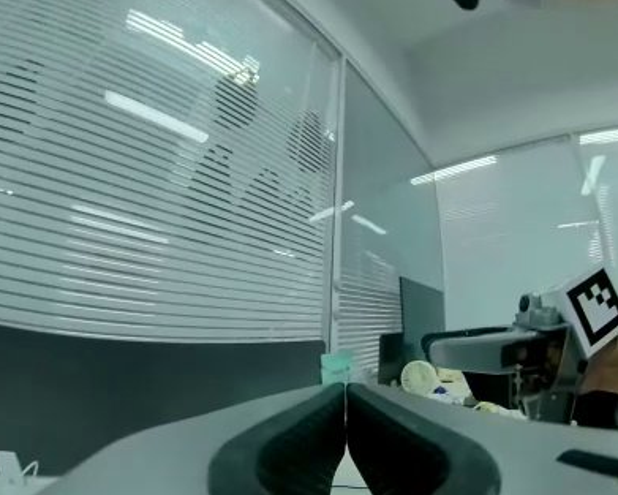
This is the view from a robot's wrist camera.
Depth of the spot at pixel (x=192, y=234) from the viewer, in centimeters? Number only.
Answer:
52.5
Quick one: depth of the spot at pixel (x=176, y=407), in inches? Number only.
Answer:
14.1
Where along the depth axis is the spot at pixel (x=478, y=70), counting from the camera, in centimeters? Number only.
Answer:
170.3
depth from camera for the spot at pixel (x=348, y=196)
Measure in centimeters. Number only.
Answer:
94.2
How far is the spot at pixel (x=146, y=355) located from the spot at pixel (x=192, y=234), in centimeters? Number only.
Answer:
27.2
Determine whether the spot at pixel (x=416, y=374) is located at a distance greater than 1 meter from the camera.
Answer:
no
